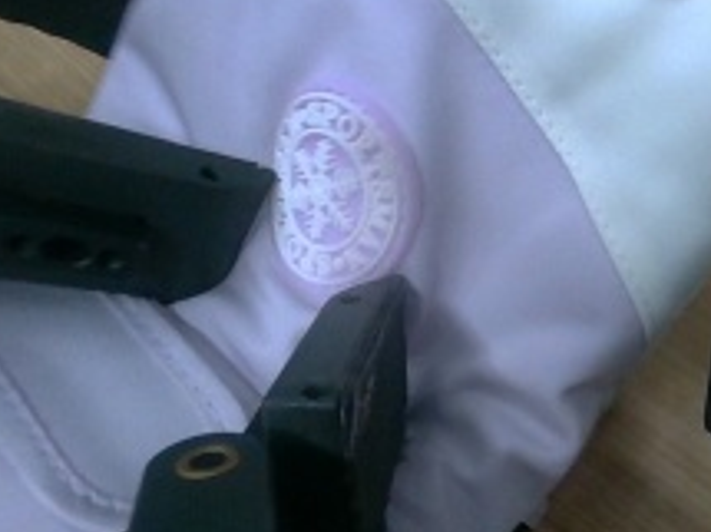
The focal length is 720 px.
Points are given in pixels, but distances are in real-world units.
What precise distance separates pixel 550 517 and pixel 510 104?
71 mm

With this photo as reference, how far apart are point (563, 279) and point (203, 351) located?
60 mm

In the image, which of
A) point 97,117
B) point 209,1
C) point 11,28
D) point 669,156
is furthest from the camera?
point 11,28

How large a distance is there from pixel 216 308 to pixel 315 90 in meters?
0.04

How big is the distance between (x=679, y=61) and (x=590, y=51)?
0.01 meters

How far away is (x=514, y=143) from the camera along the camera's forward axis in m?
0.10

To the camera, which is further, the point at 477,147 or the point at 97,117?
the point at 97,117

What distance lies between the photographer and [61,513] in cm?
11.3

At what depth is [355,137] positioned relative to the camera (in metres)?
0.11

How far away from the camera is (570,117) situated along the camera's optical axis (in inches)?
3.87

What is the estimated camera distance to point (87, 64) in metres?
0.21

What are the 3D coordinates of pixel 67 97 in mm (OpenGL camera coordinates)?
(-73, 44, -207)

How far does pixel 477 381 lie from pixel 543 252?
21 millimetres

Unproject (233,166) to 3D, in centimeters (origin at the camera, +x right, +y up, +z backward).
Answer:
(-1.8, 1.5, -11.5)

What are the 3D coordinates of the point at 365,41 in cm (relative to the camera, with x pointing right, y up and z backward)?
(0.2, 3.2, -10.5)

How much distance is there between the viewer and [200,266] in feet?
0.39

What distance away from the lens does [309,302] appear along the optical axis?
11.7 cm

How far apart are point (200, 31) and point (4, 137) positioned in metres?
0.04

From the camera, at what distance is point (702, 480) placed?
11.5 centimetres

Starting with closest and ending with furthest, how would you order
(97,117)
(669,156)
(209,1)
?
(669,156)
(209,1)
(97,117)

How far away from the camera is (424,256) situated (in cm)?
10.6

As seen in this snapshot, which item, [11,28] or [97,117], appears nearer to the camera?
[97,117]
